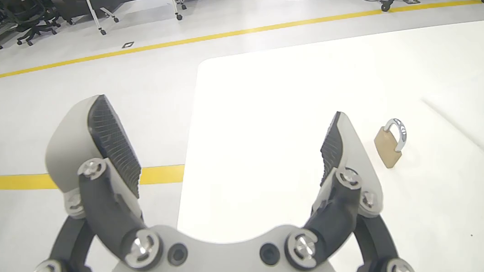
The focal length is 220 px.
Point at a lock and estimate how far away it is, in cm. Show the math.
Position in the image: (389, 144)
Endpoints: (376, 135), (402, 148)
Apparent size = √((402 − 376)² + (148 − 135)²) = 29 px
Real size ≈ 3.7 cm
Depth = focal length × real size ÷ apparent size = 220 × 3.7 ÷ 29 = 28.1 cm
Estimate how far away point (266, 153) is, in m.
0.33
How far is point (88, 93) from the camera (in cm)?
191.7
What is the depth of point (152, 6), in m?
3.33
